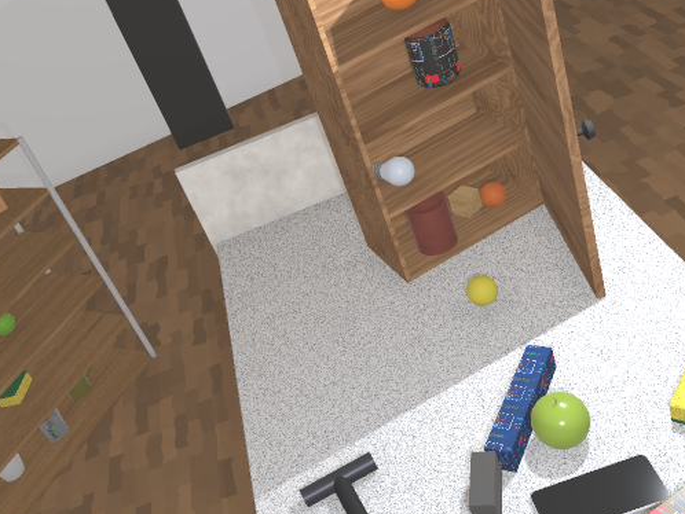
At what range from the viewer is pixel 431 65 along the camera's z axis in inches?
54.02

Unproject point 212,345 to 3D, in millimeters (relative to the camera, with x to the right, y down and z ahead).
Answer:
(-396, 270, 2547)

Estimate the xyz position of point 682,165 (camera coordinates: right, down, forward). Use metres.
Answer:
(1.003, -0.269, 2.515)

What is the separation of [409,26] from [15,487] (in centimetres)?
174.1

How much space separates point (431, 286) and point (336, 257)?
0.23m

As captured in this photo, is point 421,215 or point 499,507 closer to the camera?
point 499,507

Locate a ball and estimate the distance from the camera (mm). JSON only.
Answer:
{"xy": [482, 290], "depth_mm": 1340}

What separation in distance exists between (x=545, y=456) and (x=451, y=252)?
1.582 feet

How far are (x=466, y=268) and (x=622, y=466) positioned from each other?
0.49 m

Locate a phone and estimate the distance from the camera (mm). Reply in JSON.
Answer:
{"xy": [599, 498], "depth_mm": 1023}

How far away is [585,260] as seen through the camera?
129.5 centimetres

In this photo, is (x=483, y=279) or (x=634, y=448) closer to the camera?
(x=634, y=448)

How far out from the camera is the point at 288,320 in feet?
4.93

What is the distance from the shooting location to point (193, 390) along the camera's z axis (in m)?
2.41

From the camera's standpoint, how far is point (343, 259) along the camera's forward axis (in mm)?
1601

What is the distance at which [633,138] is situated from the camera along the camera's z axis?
2.71m

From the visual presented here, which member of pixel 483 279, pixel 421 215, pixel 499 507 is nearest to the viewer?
pixel 499 507

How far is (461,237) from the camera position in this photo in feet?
5.00

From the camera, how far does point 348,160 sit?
141.6 centimetres
